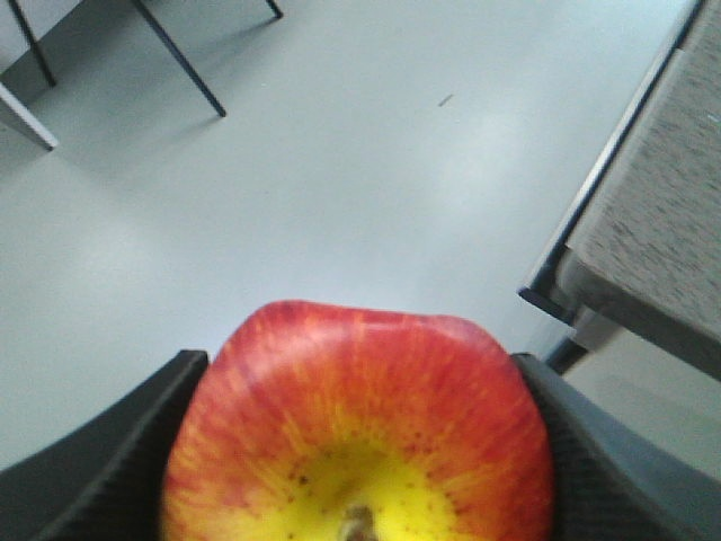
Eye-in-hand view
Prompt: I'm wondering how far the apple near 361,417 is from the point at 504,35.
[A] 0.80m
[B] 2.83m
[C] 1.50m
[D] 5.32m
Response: C

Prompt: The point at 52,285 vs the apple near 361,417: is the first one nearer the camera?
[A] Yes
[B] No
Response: B

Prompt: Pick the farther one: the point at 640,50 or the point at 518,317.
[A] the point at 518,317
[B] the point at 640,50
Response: B

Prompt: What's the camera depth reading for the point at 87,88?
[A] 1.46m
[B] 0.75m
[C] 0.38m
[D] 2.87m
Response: A

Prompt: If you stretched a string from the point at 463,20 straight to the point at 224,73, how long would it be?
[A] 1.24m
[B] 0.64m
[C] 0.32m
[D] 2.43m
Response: B

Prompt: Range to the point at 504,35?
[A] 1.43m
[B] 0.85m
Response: A

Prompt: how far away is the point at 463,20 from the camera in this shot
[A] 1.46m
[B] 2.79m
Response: A

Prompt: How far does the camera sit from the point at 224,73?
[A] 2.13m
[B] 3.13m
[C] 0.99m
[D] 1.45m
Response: D

